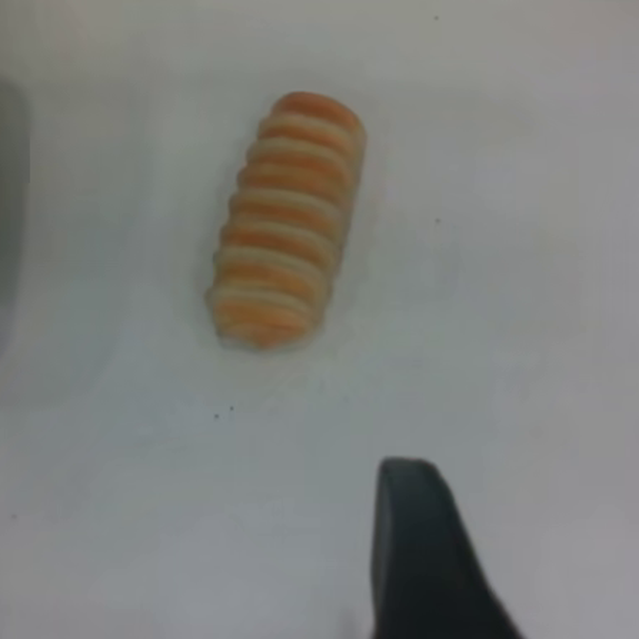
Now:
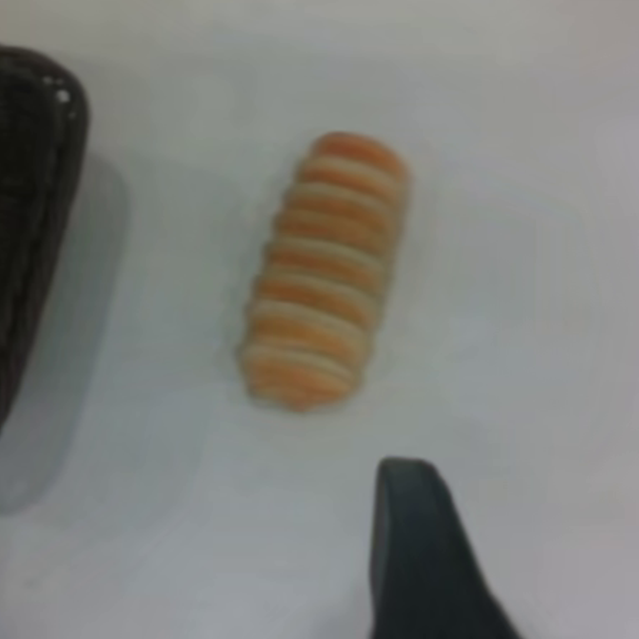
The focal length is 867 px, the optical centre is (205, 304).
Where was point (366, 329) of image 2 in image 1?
[326, 271]
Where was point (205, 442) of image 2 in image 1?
[178, 381]
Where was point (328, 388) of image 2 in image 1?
[291, 324]
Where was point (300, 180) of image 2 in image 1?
[263, 137]
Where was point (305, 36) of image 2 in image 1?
[267, 6]
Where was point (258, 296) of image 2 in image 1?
[225, 244]
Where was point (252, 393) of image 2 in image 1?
[221, 335]
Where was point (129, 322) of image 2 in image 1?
[105, 272]
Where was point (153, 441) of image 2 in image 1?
[129, 380]
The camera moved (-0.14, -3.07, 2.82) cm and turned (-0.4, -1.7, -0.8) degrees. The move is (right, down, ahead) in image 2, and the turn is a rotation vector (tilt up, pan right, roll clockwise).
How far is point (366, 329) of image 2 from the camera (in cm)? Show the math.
In image 1: (326, 271)
Lens distortion: small
With the camera's turn undone = (326, 271) rotated by (0.4, 1.7, 0.8) degrees = (353, 267)
Parallax in y = 267 - 329 = -62 px
Pixels from centre = 267 - 304 = -37 px
Depth = (focal length * move down - pixels from centre * move ahead) / parallax = (867 * (-3.07) - (-37) * 2.82) / (-62) = (-2661.69 - (-104.34)) / (-62) = -2557.35 / (-62) = 41.2 cm
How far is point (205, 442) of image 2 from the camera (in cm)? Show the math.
In image 1: (178, 381)
Lens distortion: small
With the camera's turn undone = (178, 381) rotated by (0.4, 1.7, 0.8) degrees = (203, 375)
Parallax in y = 375 - 442 = -67 px
Pixels from centre = 375 - 304 = 71 px
Depth = (focal length * move down - pixels from centre * move ahead) / parallax = (867 * (-3.07) - 71 * 2.82) / (-67) = (-2661.69 - 200.22) / (-67) = -2861.91 / (-67) = 42.7 cm
